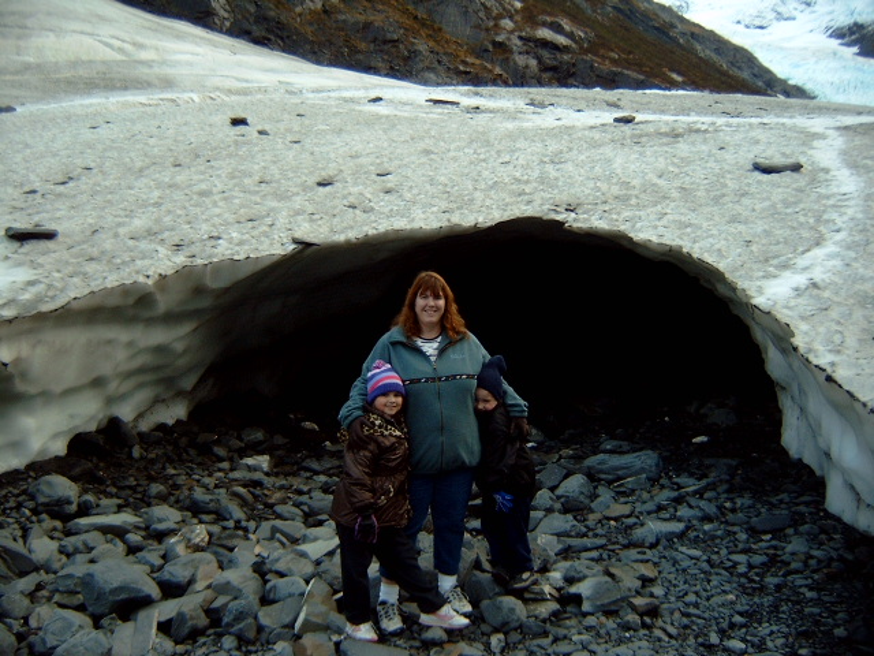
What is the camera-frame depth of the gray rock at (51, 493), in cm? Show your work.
Edge pixels: (28, 493), (80, 493)
Real size across the line of sight ≈ 22.6 cm
Apparent size = 80 - 28 = 52 px
Focal length ≈ 820 px
Distance from the camera = focal length × real size / apparent size = 820 × 22.6 / 52 = 356.4 cm
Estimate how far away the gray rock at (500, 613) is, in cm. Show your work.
Edge pixels: (480, 613), (527, 613)
Real size across the line of sight ≈ 17.1 cm
Apparent size = 527 - 480 = 47 px
Distance from the camera = focal length × real size / apparent size = 820 × 17.1 / 47 = 298.3 cm
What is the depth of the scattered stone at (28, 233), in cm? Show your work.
Edge pixels: (4, 234), (58, 234)
Real size across the line of sight ≈ 27.3 cm
Apparent size = 58 - 4 = 54 px
Distance from the camera = focal length × real size / apparent size = 820 × 27.3 / 54 = 414.6 cm
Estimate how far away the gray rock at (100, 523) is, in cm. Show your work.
Edge pixels: (67, 529), (143, 521)
Real size across the line of sight ≈ 32.9 cm
Apparent size = √((143 - 67)² + (529 - 521)²) = 76 px
Distance from the camera = focal length × real size / apparent size = 820 × 32.9 / 76 = 355.0 cm
